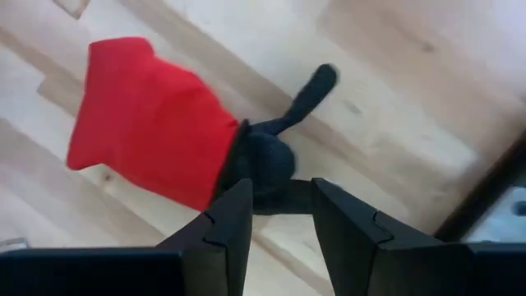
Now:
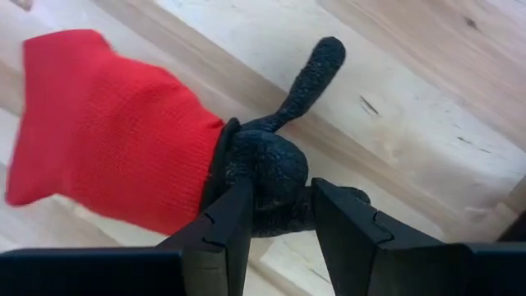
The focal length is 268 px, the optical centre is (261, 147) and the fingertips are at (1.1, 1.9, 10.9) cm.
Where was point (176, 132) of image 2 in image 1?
[201, 127]
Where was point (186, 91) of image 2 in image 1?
[210, 95]
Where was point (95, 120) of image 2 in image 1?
[143, 112]
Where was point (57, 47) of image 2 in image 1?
[117, 50]
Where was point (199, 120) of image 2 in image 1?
[219, 119]
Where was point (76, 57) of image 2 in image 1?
[132, 59]
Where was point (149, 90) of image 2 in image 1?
[184, 92]
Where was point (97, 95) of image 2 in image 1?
[145, 93]
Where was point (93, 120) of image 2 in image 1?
[141, 112]
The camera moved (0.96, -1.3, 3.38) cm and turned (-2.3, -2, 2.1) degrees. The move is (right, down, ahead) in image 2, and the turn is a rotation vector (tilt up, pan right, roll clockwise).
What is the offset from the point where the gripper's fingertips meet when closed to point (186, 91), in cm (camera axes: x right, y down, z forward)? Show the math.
Same point in image 1: (210, 95)
Lens distortion: small
Without the rotation = (210, 95) rotated by (2.3, 2, -2.1) degrees = (217, 86)
Shift in x = 217 − 186 = 31 px
Pixels from centre = 217 − 261 = -44 px
Depth = (focal length × move right − pixels from centre × move ahead) / shift = (268 × 0.96 − (-44) × 3.38) / 31 = (257.28 − (-148.72)) / 31 = 406 / 31 = 13.1 cm
Right of the camera = (x − centre x) × depth / focal length = (186 − 261) × 13.1 / 268 = -3.7 cm
Down from the camera = (y − centre y) × depth / focal length = (91 − 147) × 13.1 / 268 = -2.7 cm
From the fingertips = (right, down, depth) − fingertips = (-3.7, -2.7, 13.1) − (1.1, 1.9, 10.9) = (-4.8, -4.6, 2.2) cm
Would the fingertips close on that exact spot? no
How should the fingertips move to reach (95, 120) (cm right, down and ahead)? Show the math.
Same point in image 1: (143, 112)
Lens distortion: small
Without the rotation = (143, 112) rotated by (2.3, 2, -2.1) degrees = (152, 106)
Shift in x = 152 − 95 = 57 px
Pixels from centre = 152 − 261 = -109 px
Depth = (focal length × move right − pixels from centre × move ahead) / shift = (268 × 0.96 − (-109) × 3.38) / 57 = (257.28 − (-368.42)) / 57 = 625.7 / 57 = 11.0 cm
Right of the camera = (x − centre x) × depth / focal length = (95 − 261) × 11.0 / 268 = -6.8 cm
Down from the camera = (y − centre y) × depth / focal length = (120 − 147) × 11.0 / 268 = -1.1 cm
From the fingertips = (right, down, depth) − fingertips = (-6.8, -1.1, 11.0) − (1.1, 1.9, 10.9) = (-7.9, -3.0, 0.1) cm
Would the fingertips close on that exact spot? no
